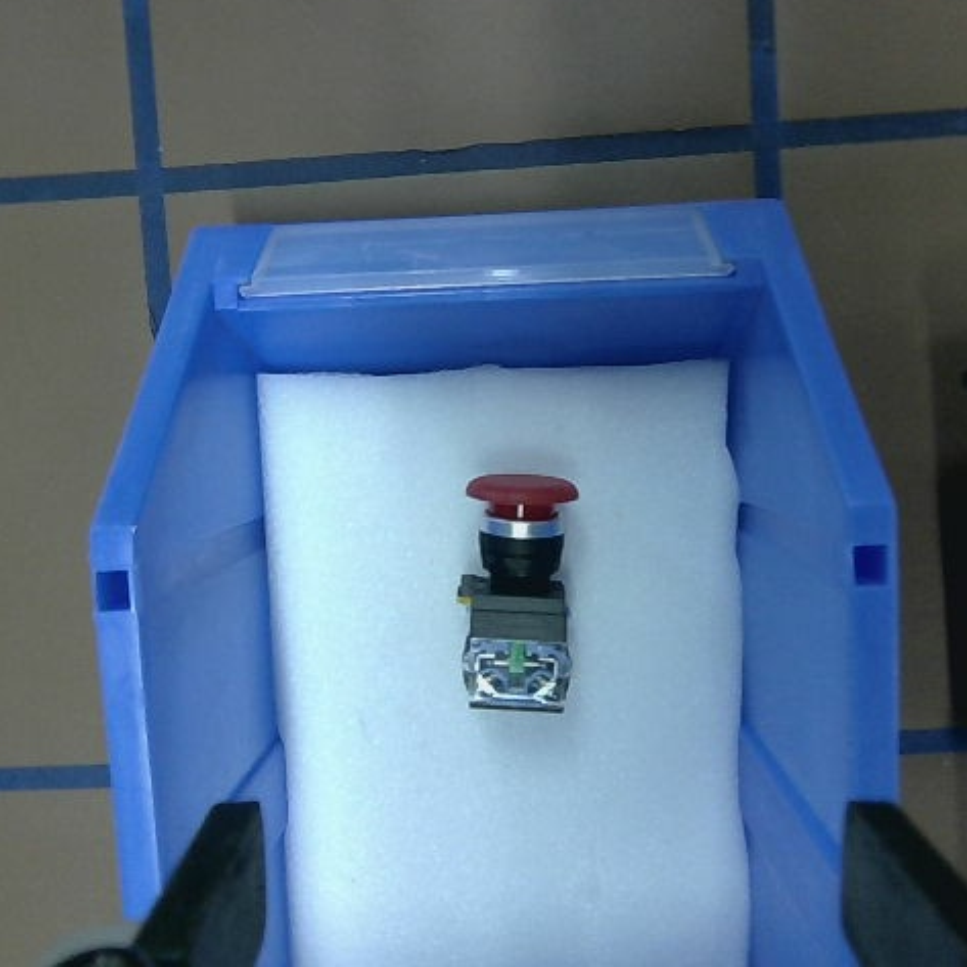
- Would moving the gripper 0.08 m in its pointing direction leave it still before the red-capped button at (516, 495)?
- yep
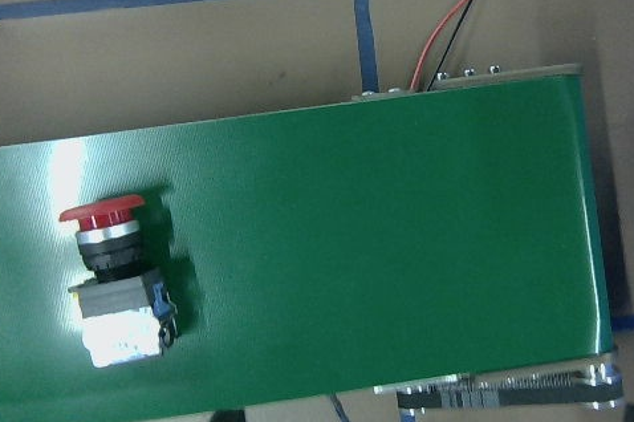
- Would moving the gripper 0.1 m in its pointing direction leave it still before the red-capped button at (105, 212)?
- yep
